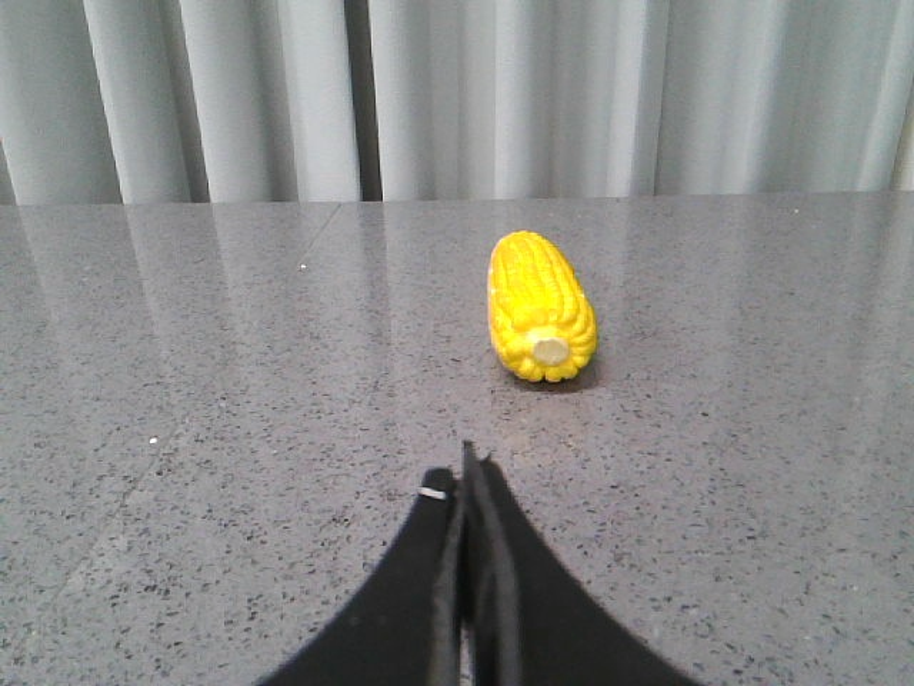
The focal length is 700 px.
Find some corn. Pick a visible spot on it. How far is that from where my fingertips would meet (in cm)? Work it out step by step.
Where the fingertips would meet: at (470, 519), depth ≈ 11.7 cm
Corn: at (540, 305), depth ≈ 32.9 cm
Forward = object depth - fingertip depth = 32.9 - 11.7 = 21.2 cm
Right of the fingertips ≈ 3.8 cm
Down from the fingertips ≈ -4.2 cm
Total distance = √(forward² + right² + down²) = √(21.2² + 3.8² + (-4.2)²) = 21.9 cm
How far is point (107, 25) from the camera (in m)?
0.640
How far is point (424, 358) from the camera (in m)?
0.378
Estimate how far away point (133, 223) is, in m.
0.643
